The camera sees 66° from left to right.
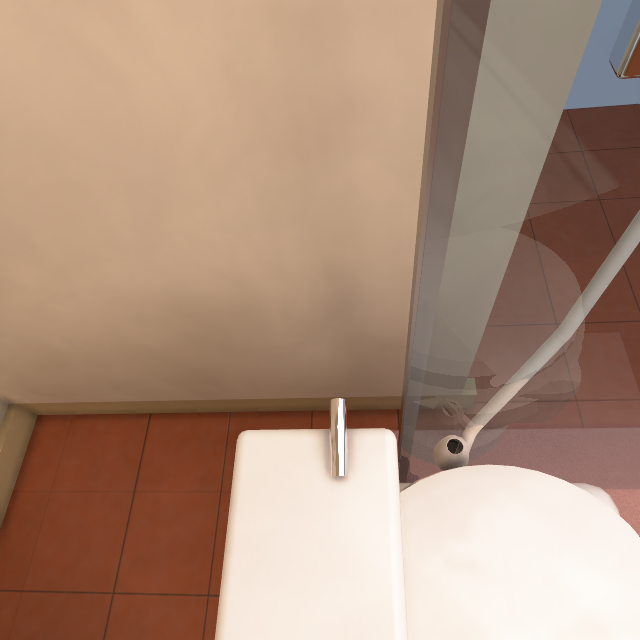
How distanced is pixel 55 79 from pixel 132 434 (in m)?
1.37

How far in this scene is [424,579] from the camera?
0.83m

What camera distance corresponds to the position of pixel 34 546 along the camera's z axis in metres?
1.62

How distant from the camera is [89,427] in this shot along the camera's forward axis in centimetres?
181.2

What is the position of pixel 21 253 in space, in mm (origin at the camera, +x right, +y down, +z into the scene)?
(-610, -136, 1008)

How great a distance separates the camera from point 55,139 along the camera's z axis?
0.76m

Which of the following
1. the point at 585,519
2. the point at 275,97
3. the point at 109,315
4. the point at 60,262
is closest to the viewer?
the point at 275,97

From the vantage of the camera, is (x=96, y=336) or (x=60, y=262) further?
(x=96, y=336)

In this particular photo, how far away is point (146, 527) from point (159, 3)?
1.51 metres

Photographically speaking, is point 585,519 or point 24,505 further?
point 24,505

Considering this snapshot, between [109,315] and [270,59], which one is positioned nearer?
[270,59]

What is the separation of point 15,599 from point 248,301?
1.27 meters

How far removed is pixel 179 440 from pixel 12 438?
1.901 feet

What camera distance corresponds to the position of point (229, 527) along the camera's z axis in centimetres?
64.4

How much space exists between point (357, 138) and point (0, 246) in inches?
29.55

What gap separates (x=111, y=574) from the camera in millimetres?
1547

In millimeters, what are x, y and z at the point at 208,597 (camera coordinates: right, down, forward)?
(-336, 835, 1484)

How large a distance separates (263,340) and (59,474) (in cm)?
100.2

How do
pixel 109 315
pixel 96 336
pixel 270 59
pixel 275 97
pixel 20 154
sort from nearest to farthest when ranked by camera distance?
pixel 270 59 < pixel 275 97 < pixel 20 154 < pixel 109 315 < pixel 96 336

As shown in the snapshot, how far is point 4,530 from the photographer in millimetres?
1653

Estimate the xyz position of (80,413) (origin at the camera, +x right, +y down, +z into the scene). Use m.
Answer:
(-0.891, 0.348, 1.835)

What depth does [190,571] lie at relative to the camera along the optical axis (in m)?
1.53

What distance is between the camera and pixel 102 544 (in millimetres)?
1596
